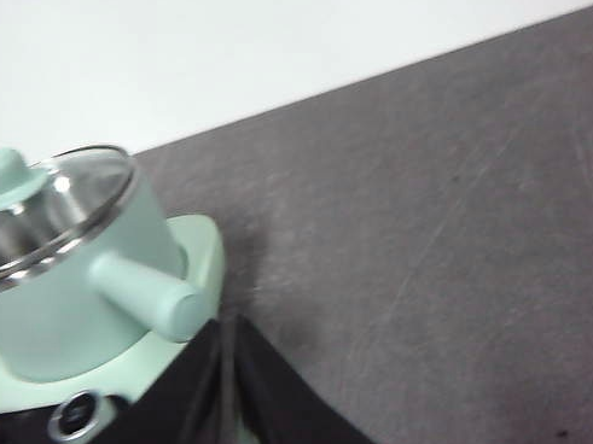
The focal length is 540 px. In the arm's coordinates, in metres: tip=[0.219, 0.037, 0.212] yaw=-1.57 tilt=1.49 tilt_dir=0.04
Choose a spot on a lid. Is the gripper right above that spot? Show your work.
Lid: pixel (41, 206)
Where the gripper would land: below the picture
Gap right in the picture ~ -0.149 m
Gap up in the picture ~ 0.232 m
Picture right, in the arm's axes = (cos(yaw), sin(yaw)) = (cos(-1.57), sin(-1.57)) = (0.001, -1.000)
Picture up, in the arm's axes = (-sin(yaw), cos(yaw)) = (1.000, 0.001)
Move = gap right * picture right + gap up * picture up = -0.149 * (0.001, -1.000) + 0.232 * (1.000, 0.001) = (0.232, 0.149) m
Target = tip + move = (0.219, 0.037) + (0.232, 0.149) = (0.451, 0.186) m
Length of the move = sqrt(0.232**2 + 0.149**2) = 0.276 m
Lined up (within 0.02 m)? 0.276 >= 0.02, so no
